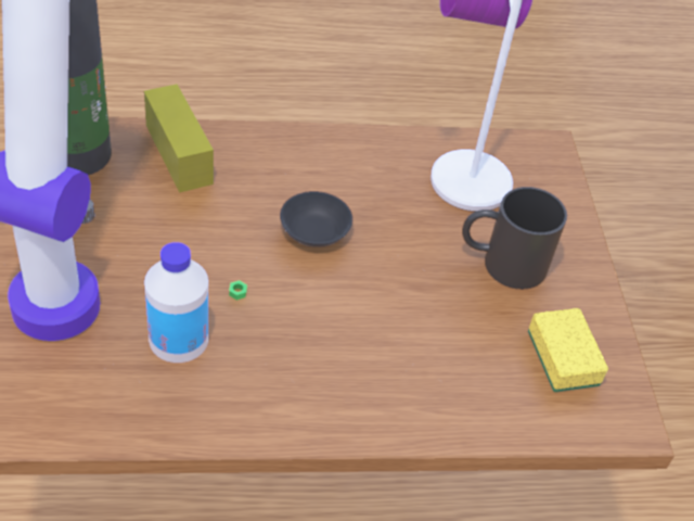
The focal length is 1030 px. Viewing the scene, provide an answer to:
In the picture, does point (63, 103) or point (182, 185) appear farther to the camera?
point (182, 185)

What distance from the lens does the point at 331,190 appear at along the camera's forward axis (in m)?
1.323

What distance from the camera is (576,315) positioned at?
3.860 feet

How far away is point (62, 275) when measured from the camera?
1080mm

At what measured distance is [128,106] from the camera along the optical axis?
2360 millimetres

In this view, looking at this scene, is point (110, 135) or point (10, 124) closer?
point (10, 124)

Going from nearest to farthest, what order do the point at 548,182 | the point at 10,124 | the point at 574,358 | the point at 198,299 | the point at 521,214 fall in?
the point at 10,124, the point at 198,299, the point at 574,358, the point at 521,214, the point at 548,182

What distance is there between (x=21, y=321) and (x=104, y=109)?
0.297 metres

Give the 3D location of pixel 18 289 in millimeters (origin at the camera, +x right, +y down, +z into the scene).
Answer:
(-357, 31, 1122)

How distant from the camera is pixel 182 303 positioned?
1.049 meters

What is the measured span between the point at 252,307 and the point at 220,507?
64.5 cm

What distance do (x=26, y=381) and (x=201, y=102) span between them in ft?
4.592

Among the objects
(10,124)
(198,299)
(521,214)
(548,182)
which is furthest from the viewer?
(548,182)

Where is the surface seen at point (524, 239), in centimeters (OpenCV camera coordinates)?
(20.3, -2.4, 117.8)

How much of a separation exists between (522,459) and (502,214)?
0.281 m

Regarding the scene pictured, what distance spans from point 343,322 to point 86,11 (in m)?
0.449

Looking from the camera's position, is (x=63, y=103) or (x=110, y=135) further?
(x=110, y=135)

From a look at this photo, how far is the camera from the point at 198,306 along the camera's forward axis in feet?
3.503

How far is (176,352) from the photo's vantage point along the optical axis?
110.6 cm

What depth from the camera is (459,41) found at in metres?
2.654

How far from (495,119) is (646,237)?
46.6 cm

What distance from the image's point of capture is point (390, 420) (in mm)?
1097

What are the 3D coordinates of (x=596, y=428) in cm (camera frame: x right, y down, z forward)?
(27.1, 18.1, 111.6)
